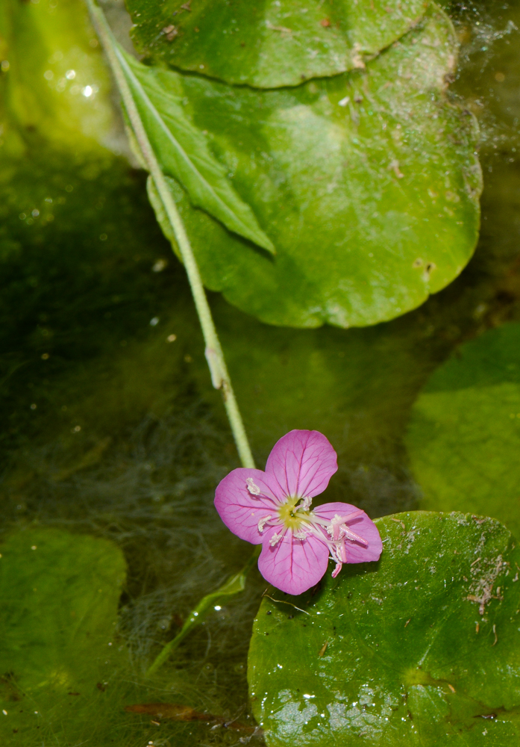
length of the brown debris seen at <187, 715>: 0.022 m
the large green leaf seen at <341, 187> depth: 0.136 m
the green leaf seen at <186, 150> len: 0.044 m
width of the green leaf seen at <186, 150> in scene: 0.009 m
